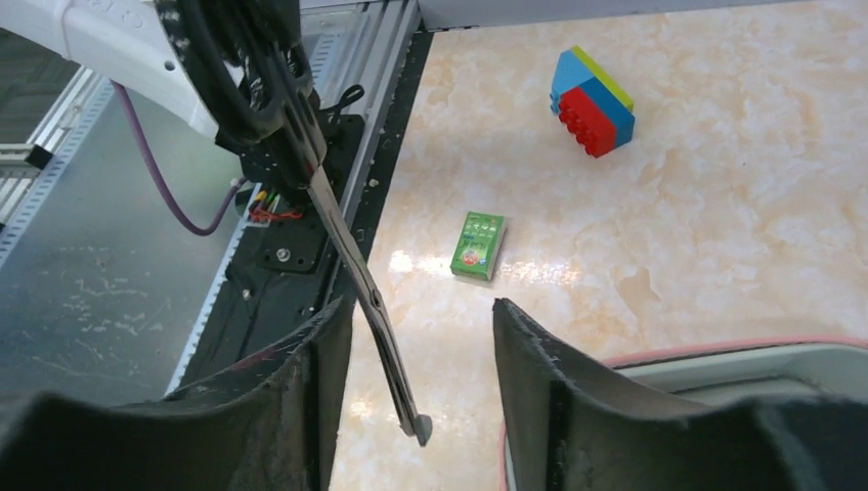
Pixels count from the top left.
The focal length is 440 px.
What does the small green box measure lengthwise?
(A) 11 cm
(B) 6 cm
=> (B) 6 cm
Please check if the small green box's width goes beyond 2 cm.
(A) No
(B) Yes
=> (B) Yes
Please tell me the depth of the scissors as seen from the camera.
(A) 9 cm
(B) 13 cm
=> (A) 9 cm
